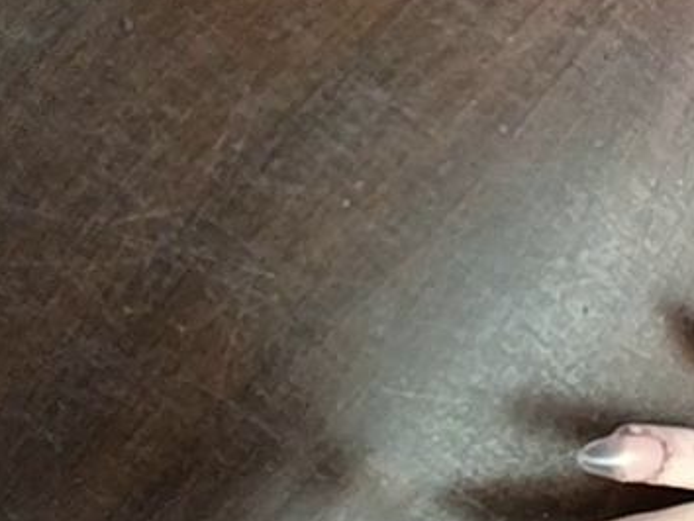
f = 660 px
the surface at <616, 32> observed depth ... 14.7 cm
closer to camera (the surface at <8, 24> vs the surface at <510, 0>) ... The surface at <8, 24>
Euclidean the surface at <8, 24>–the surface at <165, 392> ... 7.8 cm
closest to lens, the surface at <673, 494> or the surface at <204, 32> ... The surface at <204, 32>
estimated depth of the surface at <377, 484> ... 13.3 cm
